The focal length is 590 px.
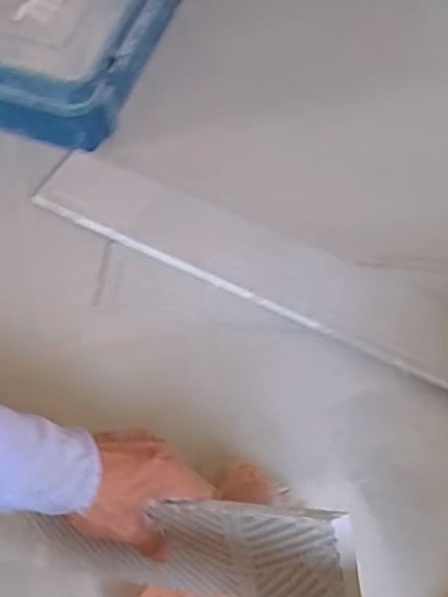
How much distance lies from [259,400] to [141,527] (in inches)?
10.50

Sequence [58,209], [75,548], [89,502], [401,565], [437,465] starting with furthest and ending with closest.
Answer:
[58,209], [437,465], [401,565], [75,548], [89,502]

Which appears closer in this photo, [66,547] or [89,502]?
[89,502]

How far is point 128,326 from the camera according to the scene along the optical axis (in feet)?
2.239

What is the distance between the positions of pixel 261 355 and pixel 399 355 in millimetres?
152

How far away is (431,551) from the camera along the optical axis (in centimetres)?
56.6

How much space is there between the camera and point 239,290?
0.703 m

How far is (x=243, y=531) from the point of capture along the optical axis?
1.329ft

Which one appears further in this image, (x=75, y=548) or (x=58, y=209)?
(x=58, y=209)

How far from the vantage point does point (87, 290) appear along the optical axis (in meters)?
0.704

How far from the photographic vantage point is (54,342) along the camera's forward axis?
2.228 feet

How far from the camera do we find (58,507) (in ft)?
1.240

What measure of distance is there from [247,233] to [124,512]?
0.420 metres

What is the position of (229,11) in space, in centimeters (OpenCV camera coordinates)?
(0.7, -45.3, 100.8)

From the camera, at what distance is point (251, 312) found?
0.691m

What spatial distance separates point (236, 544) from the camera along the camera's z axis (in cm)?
41.3

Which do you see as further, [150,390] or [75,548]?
[150,390]

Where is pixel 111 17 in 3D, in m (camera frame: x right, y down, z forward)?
(-0.140, -0.339, 0.765)

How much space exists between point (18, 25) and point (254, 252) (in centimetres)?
40.7

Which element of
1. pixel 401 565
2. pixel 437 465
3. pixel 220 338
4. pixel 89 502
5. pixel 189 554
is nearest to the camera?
pixel 89 502

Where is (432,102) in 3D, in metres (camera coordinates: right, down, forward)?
(0.287, -0.264, 0.864)

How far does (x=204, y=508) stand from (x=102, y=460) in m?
0.082

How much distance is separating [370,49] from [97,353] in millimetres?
786
